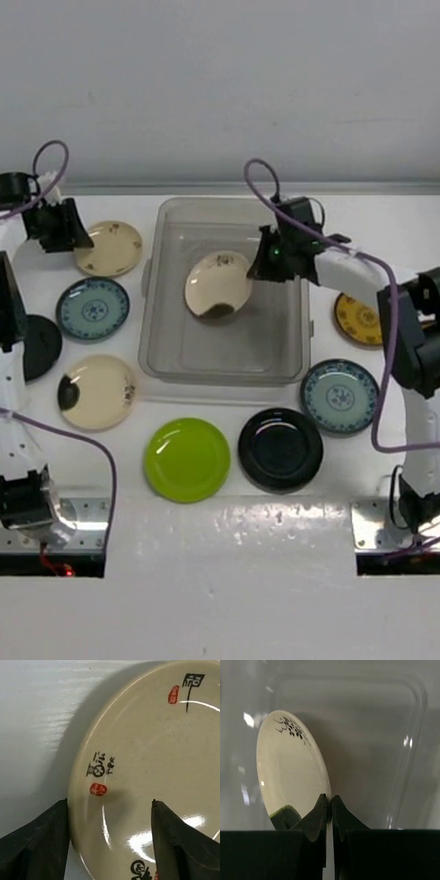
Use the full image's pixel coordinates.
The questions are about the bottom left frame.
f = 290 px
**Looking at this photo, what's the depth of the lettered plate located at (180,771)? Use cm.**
16.9 cm

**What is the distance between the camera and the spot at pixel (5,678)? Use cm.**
13.0 cm

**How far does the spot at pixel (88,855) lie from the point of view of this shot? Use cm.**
14.6 cm

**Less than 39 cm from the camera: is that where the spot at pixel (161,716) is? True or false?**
true

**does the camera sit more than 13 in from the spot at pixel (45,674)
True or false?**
false

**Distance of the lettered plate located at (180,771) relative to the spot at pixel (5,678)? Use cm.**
10.5 cm

